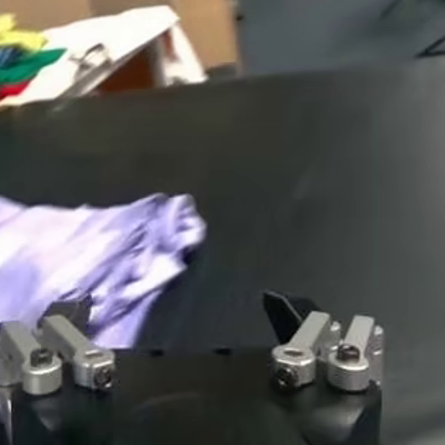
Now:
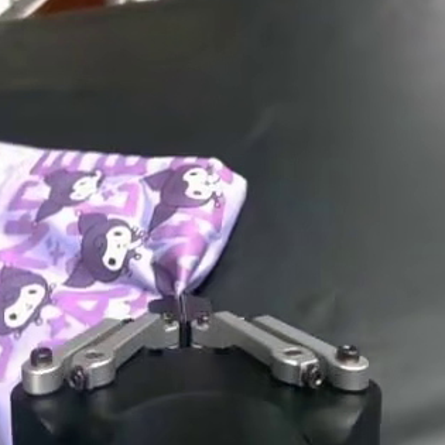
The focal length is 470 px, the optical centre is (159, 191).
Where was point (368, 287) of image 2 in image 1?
[392, 320]
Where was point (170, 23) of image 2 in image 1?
[220, 103]
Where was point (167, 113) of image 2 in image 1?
[219, 178]
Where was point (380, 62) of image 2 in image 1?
[405, 141]
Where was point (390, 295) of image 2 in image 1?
[411, 326]
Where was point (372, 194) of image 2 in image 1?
[396, 247]
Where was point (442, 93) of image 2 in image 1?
out of view
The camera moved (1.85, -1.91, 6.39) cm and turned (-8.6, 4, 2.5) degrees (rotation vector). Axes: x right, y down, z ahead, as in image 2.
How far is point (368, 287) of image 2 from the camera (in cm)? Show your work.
Match in image 1: (392, 320)
Lens distortion: small
Corrected for the turn = (392, 320) rotated by (8.6, -4, -2.5) degrees = (350, 235)
Parallax in y = 235 - 287 = -52 px
Pixels from centre = 235 - 191 = 44 px
Depth = (focal length * move down - pixels from centre * move ahead) / parallax = (470 * (-1.91) - 44 * 6.39) / (-52) = (-897.7 - 281.16) / (-52) = -1178.86 / (-52) = 22.7 cm
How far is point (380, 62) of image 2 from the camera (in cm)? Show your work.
Match in image 1: (405, 141)
Lens distortion: small
Corrected for the turn = (405, 141) rotated by (8.6, -4, -2.5) degrees = (367, 61)
Parallax in x = 367 - 380 = -13 px
Pixels from centre = 367 - 159 = 208 px
Depth = (focal length * move right - pixels from centre * move ahead) / parallax = (470 * 1.85 - 208 * 6.39) / (-13) = (869.5 - 1329.12) / (-13) = -459.62 / (-13) = 35.4 cm
